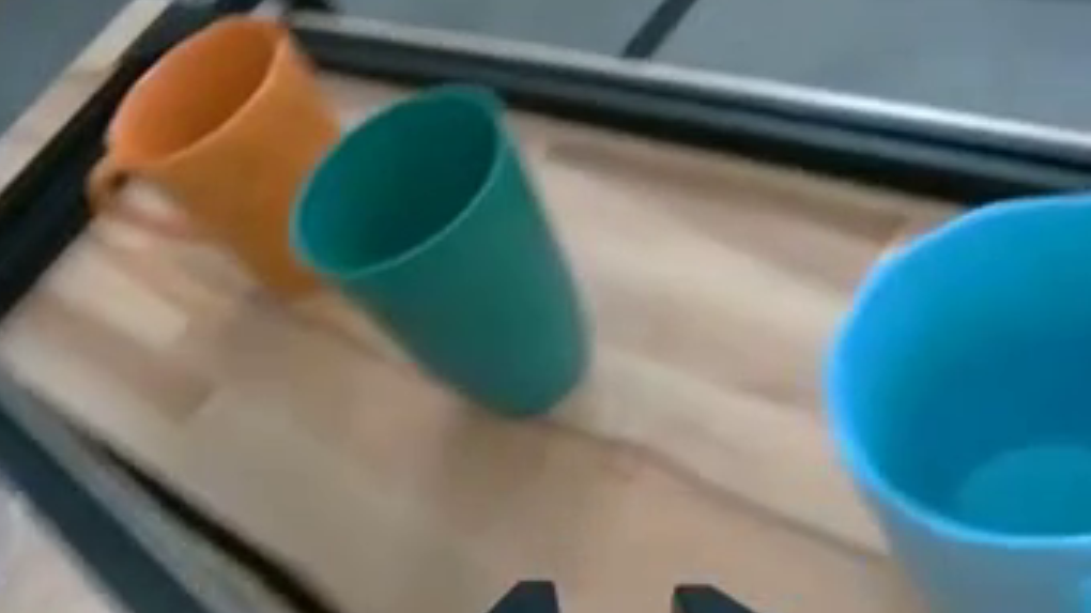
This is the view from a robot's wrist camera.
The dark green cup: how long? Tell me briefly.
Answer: My estimate is 11.0 cm.
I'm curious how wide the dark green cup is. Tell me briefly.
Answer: Somewhere near 6.5 cm.
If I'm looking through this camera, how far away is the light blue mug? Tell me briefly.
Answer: 26.3 cm, roughly.
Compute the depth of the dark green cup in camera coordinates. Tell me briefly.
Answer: Around 32.5 cm.
